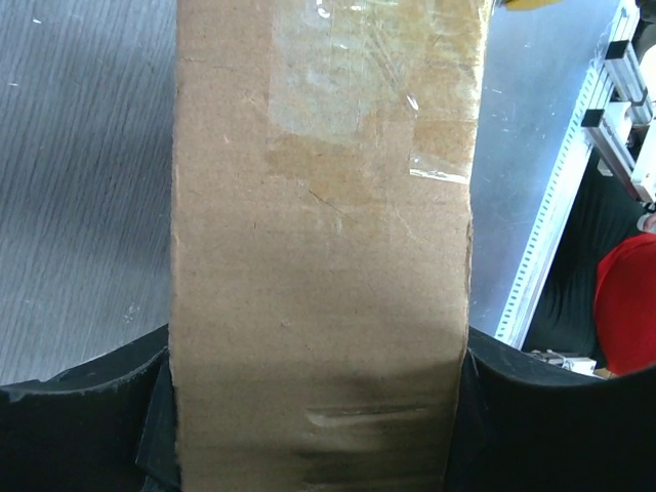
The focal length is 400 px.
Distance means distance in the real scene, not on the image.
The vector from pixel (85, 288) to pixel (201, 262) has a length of 9 in.
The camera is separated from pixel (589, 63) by 24 in.
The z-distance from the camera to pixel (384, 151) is 3 in.
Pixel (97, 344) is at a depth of 10 in.
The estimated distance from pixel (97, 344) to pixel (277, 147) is 10 in.
